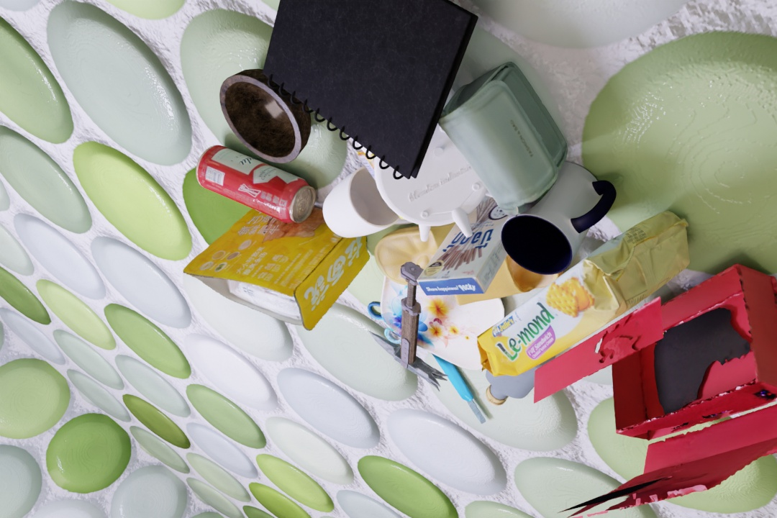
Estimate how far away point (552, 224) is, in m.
0.647
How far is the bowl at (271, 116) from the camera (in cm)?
82.3
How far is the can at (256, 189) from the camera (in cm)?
93.8
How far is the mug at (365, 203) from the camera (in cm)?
85.6
